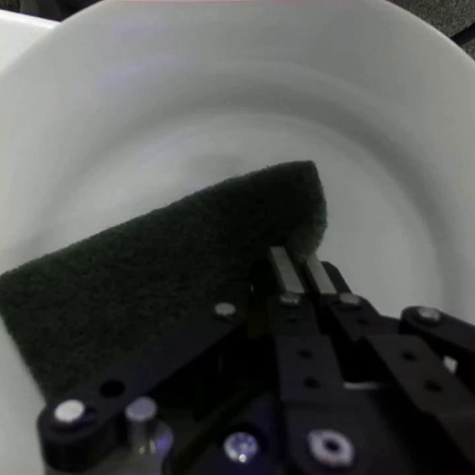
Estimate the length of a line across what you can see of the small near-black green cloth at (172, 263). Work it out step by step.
True span: about 12.6 cm
Opposite edges: (16, 343), (321, 188)
Apparent span = sqrt((321 - 16)^2 + (343 - 188)^2) = 342 px
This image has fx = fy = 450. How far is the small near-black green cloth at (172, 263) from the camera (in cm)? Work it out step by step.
Depth = focal length * true span / apparent span = 450 * 12.6 / 342 = 16.6 cm
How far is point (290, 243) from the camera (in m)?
0.172
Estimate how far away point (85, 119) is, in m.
0.158
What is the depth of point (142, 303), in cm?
16.7
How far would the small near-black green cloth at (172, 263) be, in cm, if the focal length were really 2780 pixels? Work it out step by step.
Depth = focal length * true span / apparent span = 2780 * 12.6 / 342 = 102.4 cm
